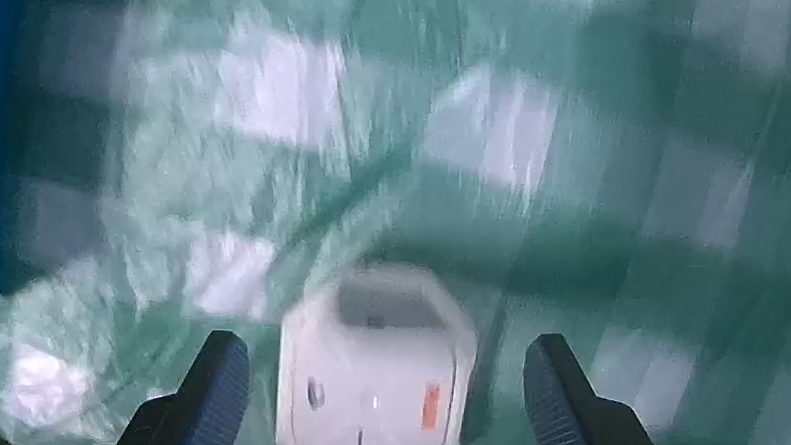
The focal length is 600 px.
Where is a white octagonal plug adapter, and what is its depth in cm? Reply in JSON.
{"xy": [376, 380], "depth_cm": 15.9}
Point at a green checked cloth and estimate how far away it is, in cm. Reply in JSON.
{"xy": [606, 5], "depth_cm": 16.5}
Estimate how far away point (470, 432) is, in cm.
17.9
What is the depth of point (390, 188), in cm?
17.5
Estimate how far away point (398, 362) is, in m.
0.158
